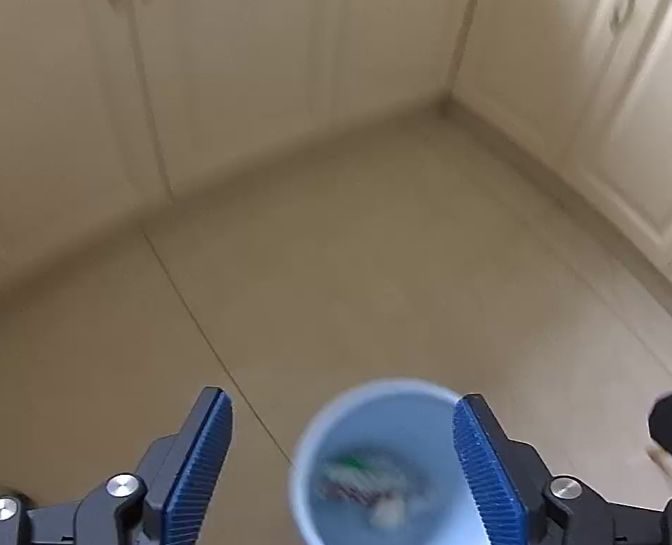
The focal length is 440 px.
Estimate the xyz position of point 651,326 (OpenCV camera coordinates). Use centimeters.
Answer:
(50.0, 8.2, 58.4)

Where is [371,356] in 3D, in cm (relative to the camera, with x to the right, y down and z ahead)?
(4.1, 9.8, 52.0)

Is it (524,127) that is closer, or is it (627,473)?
(627,473)

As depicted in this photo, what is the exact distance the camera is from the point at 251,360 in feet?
1.649

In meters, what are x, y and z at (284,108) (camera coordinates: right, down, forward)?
(-0.078, -0.247, 0.647)

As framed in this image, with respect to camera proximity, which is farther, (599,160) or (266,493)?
(599,160)

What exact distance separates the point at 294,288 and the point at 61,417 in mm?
333

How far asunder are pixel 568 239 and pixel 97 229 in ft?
2.358

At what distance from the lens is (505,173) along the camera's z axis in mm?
732

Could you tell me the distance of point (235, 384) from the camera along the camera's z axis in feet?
1.593

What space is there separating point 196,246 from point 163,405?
0.716ft

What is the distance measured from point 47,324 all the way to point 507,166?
768mm

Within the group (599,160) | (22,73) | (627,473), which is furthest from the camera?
(599,160)

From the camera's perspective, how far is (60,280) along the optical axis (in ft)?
1.762

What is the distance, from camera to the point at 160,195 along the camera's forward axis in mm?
613

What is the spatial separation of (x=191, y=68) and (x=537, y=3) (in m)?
0.583

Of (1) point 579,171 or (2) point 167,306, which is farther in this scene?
(1) point 579,171

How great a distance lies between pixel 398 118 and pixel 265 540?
0.703 metres

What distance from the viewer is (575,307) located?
58.7 cm

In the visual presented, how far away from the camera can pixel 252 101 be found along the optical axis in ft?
1.974

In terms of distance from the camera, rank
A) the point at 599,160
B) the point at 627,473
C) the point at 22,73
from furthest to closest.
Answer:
the point at 599,160 > the point at 627,473 > the point at 22,73

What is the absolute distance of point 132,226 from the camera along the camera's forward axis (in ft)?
1.956

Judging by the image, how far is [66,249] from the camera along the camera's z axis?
55.4cm
